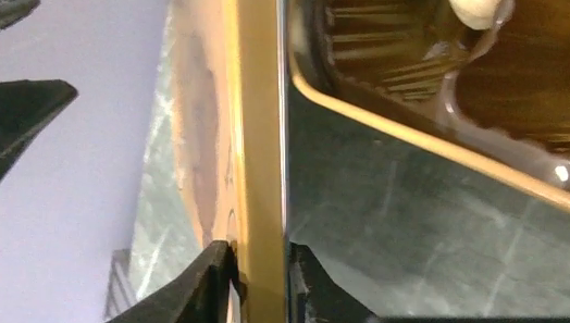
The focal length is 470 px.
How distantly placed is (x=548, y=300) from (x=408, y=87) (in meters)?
0.068

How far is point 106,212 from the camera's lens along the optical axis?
1.356ft

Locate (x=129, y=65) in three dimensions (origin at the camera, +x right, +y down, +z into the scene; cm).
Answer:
(-11.6, -7.1, 35.6)

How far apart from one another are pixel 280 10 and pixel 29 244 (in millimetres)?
371

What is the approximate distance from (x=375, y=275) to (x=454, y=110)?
100 mm

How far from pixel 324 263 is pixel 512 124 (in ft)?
0.412

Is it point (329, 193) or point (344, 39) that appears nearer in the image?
point (344, 39)

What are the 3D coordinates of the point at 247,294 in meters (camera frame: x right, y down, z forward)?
(-0.010, 0.036, 0.126)

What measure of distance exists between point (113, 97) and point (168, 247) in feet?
0.402

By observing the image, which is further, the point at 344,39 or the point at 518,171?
the point at 344,39

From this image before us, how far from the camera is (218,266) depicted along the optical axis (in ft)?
0.384

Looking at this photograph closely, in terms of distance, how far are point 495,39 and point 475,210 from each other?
0.219 feet

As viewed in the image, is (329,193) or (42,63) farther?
(42,63)

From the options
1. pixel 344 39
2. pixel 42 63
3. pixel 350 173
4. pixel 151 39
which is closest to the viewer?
pixel 344 39

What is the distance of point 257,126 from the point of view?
4.64 inches

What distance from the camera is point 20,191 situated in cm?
36.6

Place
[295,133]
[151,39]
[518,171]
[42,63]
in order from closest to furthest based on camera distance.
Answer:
[518,171] → [295,133] → [42,63] → [151,39]

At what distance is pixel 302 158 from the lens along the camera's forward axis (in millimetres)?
204

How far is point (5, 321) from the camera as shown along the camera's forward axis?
419 millimetres

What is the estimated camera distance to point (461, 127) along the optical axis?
79 millimetres

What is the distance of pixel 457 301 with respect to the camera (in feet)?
0.462

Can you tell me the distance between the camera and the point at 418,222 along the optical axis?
153 millimetres

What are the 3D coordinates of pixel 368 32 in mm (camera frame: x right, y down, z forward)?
(20, -32, 118)
